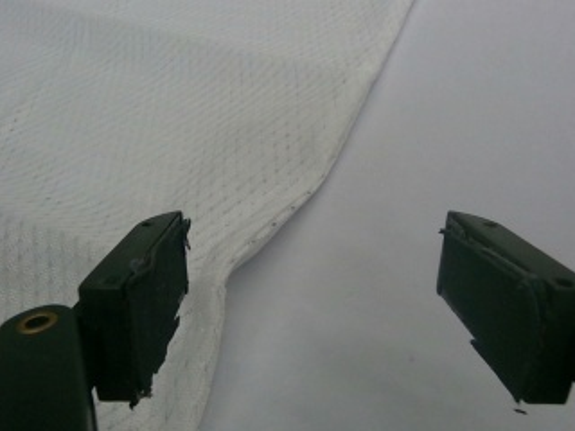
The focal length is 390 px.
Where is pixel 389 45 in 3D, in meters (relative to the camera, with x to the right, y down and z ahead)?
(0.064, -0.107, 0.246)

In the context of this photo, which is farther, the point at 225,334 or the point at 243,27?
the point at 243,27

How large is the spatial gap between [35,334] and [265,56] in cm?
21.8

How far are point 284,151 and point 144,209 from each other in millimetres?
78

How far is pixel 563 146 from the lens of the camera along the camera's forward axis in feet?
0.675

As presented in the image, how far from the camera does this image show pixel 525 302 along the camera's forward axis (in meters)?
0.071

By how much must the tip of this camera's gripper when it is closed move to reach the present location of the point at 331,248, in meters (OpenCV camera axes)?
(0.013, 0.009, 0.067)

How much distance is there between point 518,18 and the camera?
25.5cm

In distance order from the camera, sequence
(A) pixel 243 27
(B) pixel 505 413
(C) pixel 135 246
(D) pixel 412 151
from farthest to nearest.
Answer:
(A) pixel 243 27 > (D) pixel 412 151 > (B) pixel 505 413 > (C) pixel 135 246

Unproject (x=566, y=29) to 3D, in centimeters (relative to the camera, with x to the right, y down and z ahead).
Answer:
(17.6, -11.7, 24.8)

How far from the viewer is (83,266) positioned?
173mm

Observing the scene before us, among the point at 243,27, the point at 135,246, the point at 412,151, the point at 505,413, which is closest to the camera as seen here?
the point at 135,246

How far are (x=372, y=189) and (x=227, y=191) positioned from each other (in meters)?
0.073

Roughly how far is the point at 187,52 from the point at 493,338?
23.8 centimetres

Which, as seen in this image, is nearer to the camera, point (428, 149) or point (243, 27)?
point (428, 149)

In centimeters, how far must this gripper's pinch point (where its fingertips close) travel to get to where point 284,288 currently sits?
6.3

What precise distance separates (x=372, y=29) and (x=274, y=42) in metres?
0.064

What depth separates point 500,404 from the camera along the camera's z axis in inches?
5.71

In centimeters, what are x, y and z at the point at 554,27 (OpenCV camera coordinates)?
(16.9, -11.9, 25.0)

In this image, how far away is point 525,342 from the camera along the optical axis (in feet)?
0.235

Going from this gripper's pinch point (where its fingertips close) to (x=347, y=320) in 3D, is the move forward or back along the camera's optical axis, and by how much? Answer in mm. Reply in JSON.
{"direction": "forward", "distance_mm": 49}

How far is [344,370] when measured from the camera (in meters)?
0.151

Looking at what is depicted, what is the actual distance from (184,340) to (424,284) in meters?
0.104

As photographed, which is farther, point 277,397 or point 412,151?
point 412,151

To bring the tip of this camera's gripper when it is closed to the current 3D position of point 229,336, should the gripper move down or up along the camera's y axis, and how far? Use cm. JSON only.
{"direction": "down", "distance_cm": 4.3}

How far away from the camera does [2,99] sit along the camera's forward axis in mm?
235

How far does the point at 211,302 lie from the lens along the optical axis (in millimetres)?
164
